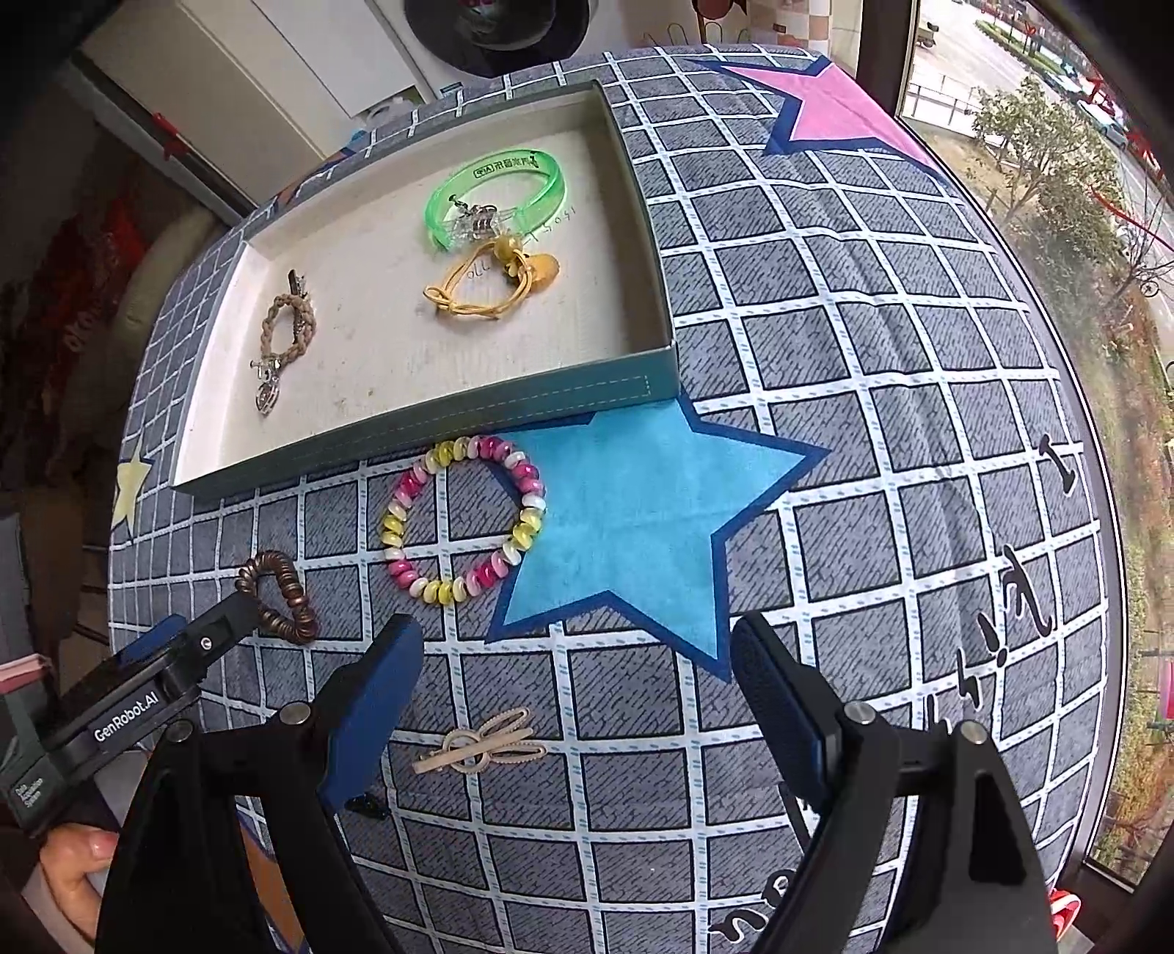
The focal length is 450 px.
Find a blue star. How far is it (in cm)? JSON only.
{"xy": [650, 488], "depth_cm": 15.7}
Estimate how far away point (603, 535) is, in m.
0.158
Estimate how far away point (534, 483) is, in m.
0.161
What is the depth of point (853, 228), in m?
0.155
